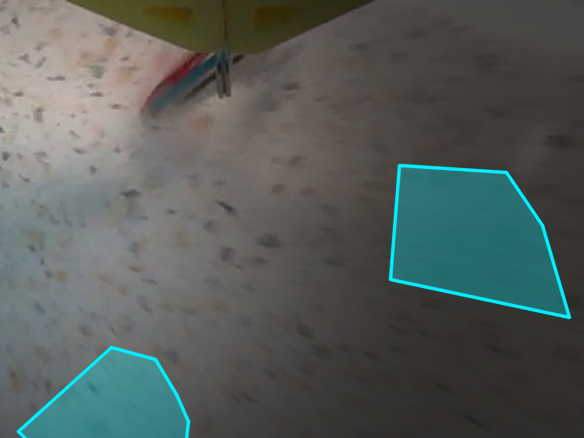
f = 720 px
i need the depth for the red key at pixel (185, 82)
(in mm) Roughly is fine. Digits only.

157

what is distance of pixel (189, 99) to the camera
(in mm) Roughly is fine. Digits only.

157

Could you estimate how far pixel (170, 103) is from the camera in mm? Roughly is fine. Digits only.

157

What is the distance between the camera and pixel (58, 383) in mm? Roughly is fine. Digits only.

146

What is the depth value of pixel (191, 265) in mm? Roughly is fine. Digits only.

153

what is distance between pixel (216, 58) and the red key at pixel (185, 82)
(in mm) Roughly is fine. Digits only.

9

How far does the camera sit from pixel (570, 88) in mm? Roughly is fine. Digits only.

171

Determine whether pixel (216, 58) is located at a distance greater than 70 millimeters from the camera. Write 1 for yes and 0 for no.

1

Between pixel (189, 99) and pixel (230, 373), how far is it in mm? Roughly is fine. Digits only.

60

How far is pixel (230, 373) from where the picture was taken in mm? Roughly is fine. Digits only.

152

